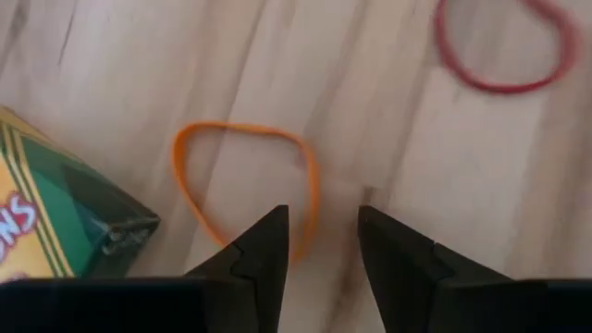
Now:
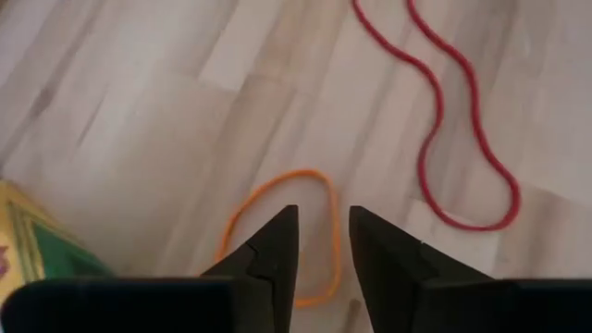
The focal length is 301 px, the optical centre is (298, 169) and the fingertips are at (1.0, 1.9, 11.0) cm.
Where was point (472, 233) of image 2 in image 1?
[508, 96]
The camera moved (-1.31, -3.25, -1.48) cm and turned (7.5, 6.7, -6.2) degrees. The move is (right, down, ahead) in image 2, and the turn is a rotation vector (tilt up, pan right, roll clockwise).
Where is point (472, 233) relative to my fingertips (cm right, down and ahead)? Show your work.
Same point in image 1: (508, 96)
Lens distortion: small
With the camera's turn undone = (508, 96) rotated by (-7.5, -6.7, 6.2) degrees = (460, 159)
Disparity in y = 159 − 233 = -74 px
Pixels from centre = 159 − 169 = -10 px
Depth = (focal length × move down − pixels from centre × move ahead) / disparity = (301 × (-3.25) − (-10) × (-1.48)) / (-74) = (-978.25 − 14.8) / (-74) = -993.05 / (-74) = 13.4 cm
Right of the camera = (x − centre x) × depth / focal length = (472 − 298) × 13.4 / 301 = 7.7 cm
Down from the camera = (y − centre y) × depth / focal length = (233 − 169) × 13.4 / 301 = 2.8 cm
Offset = (right, down, depth) − fingertips = (7.7, 2.8, 13.4) − (1.0, 1.9, 11.0) = (6.7, 0.9, 2.4) cm
Would the fingertips close on that exact spot? no
